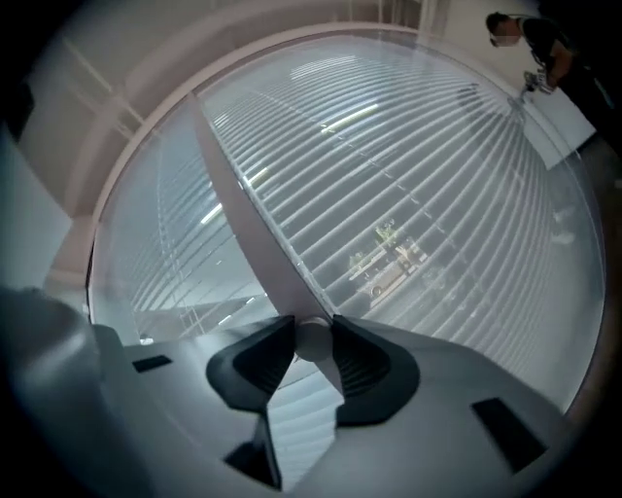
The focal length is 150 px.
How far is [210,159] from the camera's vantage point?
0.171 meters

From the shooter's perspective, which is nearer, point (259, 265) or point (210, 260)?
point (259, 265)

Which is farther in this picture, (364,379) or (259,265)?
(259,265)

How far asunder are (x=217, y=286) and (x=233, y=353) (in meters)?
0.146

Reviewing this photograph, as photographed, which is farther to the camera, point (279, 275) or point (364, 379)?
point (279, 275)

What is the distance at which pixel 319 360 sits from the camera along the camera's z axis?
9.9 cm

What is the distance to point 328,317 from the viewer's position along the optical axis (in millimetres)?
110

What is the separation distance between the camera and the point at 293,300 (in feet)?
0.364

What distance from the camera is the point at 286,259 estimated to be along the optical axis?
0.389ft

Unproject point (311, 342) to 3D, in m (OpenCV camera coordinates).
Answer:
(0.000, 0.073, 0.101)

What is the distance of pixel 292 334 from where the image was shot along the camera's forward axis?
9.8cm

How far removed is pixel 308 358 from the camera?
0.099 m

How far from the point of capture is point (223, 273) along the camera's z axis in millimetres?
166

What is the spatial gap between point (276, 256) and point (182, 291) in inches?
7.35

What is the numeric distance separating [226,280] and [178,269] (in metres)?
0.108

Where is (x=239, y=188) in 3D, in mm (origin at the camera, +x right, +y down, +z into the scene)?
(-79, -64, 144)

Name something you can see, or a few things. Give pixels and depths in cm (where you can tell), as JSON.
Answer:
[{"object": "person", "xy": [546, 41]}, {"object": "small whitish round knob", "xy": [314, 343], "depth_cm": 10.0}]

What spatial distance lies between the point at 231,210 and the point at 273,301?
0.102 metres
